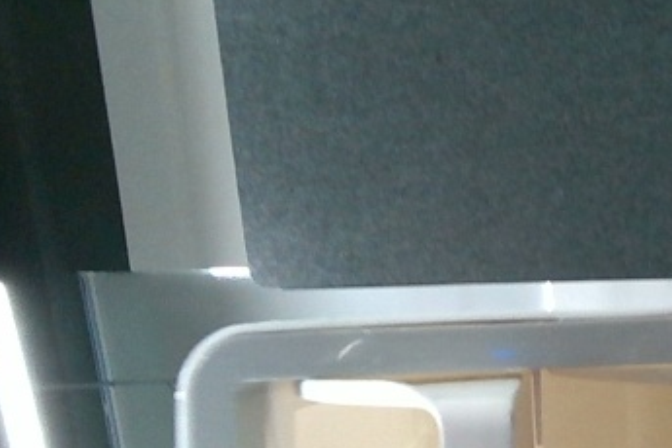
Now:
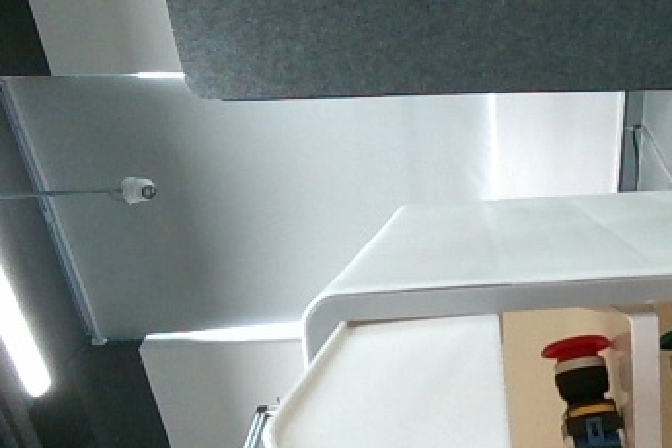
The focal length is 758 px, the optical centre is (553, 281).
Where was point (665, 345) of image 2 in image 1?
out of view
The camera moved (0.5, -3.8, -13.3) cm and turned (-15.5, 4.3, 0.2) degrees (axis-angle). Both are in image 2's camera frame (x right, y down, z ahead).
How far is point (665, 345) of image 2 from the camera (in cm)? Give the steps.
In image 1: out of view, so can't triangulate
Estimated depth ≈ 42.0 cm
